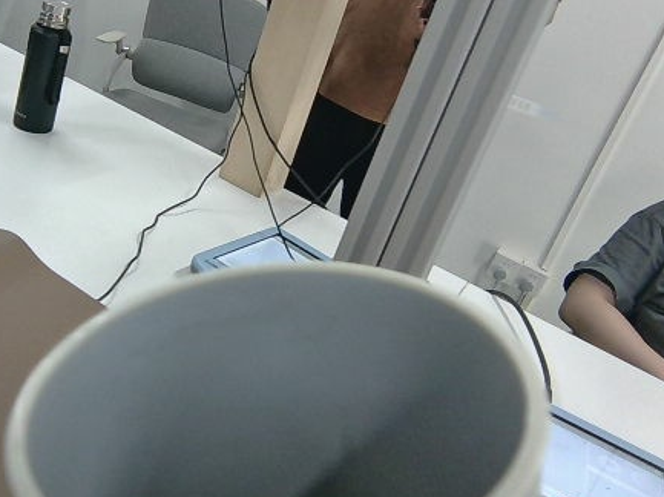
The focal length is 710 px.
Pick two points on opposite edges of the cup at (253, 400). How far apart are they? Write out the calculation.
Real size ≈ 9.0 cm
Edge pixels: (16, 400), (543, 400)
Size in pixels = 543 - 16 = 527 px
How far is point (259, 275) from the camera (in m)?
0.15
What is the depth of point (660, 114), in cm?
205.1
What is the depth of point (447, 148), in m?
0.44
